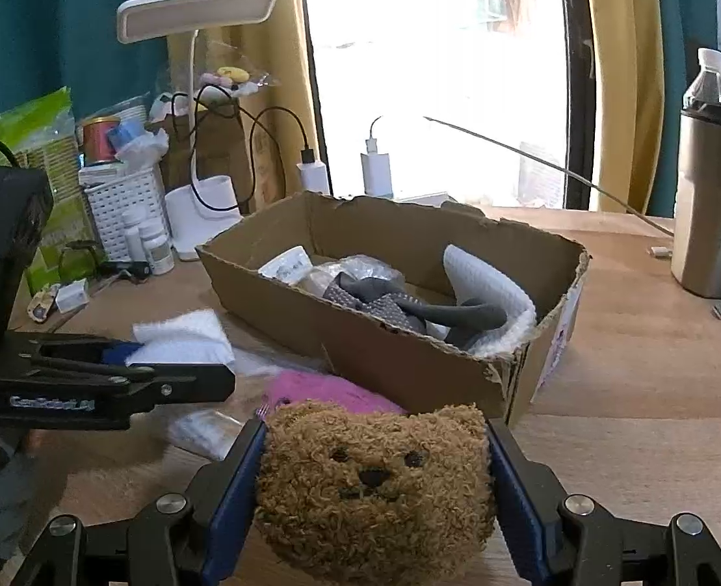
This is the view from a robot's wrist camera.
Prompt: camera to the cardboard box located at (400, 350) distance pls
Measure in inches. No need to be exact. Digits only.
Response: 7

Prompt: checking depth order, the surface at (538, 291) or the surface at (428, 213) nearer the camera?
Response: surface at (538, 291)

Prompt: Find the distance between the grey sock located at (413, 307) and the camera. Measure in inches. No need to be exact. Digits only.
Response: 9

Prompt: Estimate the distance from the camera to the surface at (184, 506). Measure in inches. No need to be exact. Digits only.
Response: 3

